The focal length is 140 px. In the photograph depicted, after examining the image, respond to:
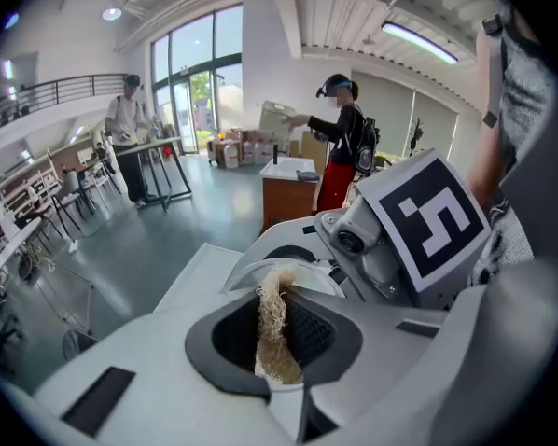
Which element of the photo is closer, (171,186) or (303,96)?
(171,186)

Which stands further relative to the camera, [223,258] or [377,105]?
[377,105]

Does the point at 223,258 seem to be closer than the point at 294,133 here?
Yes

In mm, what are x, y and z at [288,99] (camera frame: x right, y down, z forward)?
(256, -2694, 2457)

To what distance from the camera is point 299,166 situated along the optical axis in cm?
113.7

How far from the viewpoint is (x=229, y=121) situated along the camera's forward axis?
10.265ft

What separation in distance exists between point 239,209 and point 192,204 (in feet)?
1.95

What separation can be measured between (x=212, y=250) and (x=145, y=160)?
520.0cm

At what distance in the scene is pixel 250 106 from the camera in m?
2.64

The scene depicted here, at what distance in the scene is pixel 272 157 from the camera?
9.348ft

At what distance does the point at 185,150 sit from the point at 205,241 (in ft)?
14.59

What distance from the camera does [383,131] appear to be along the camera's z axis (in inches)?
100.67

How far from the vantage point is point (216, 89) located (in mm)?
2604

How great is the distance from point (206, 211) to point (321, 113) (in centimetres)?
308.7

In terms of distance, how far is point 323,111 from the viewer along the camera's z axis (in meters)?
2.52

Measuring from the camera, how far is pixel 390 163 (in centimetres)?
293.8

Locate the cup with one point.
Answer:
(253, 269)

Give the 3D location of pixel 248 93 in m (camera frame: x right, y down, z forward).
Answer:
(-0.652, -2.946, 2.447)
